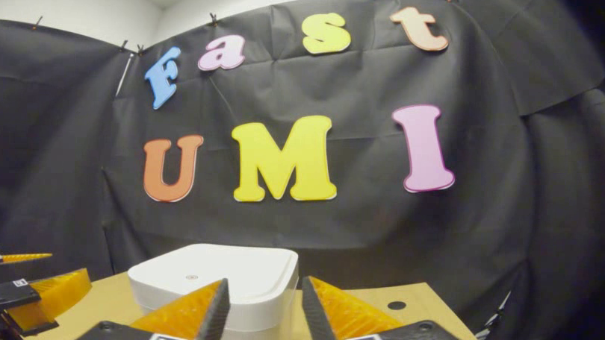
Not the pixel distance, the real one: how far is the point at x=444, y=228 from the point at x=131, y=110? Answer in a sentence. The distance separating the point at x=444, y=228 and the point at x=131, y=110 is roughly 57.4 inches.
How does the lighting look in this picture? The scene is brightly lit, with the pale wall at the top left looking almost washed out.
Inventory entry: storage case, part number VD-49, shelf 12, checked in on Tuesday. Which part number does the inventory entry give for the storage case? VD-49
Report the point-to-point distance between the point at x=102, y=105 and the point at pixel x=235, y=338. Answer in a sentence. The straight-line distance between the point at x=102, y=105 and the point at pixel x=235, y=338 is 53.5 inches.
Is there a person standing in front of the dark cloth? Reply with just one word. No
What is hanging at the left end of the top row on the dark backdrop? It is a blue letter F.
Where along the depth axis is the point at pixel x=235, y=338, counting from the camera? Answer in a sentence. The estimated depth of the point at pixel x=235, y=338 from the camera is 7.5 inches.
